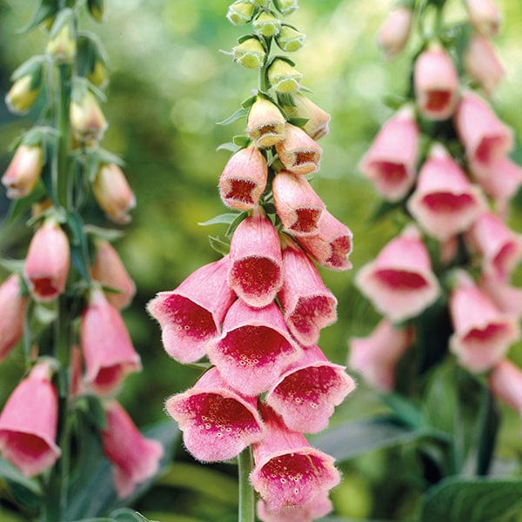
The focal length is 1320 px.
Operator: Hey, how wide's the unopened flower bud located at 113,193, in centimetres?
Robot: 1.7
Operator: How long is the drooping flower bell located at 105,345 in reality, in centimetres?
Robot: 5.0
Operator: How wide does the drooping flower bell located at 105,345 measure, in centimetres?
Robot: 2.4
